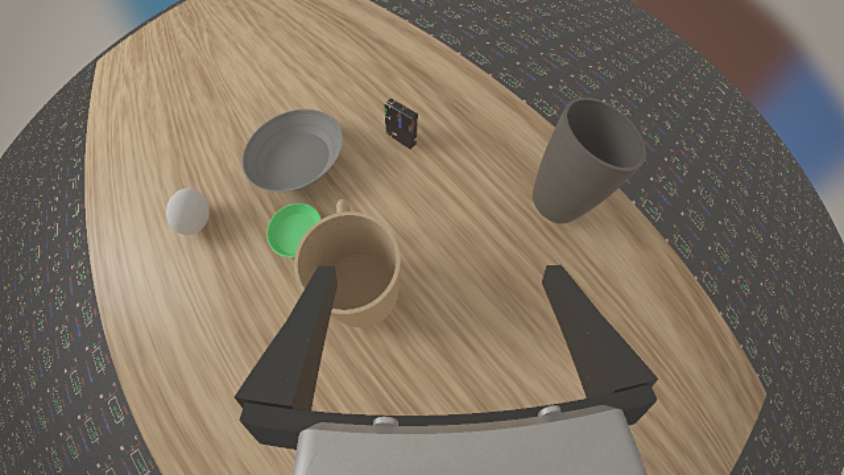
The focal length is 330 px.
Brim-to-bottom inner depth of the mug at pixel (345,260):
8 centimeters
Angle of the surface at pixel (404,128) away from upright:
0 deg
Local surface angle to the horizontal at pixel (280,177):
1 deg
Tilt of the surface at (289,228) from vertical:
90 deg
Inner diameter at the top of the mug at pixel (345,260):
8 centimeters
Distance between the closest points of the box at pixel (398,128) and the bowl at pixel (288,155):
6 centimeters
